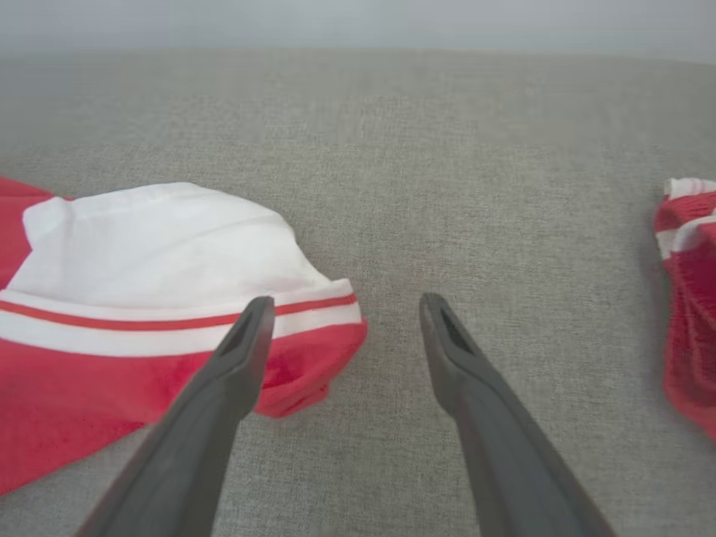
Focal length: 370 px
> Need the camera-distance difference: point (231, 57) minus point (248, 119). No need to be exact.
0.04 m
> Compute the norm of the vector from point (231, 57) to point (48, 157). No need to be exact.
0.14 m
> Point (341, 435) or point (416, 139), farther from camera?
Point (416, 139)
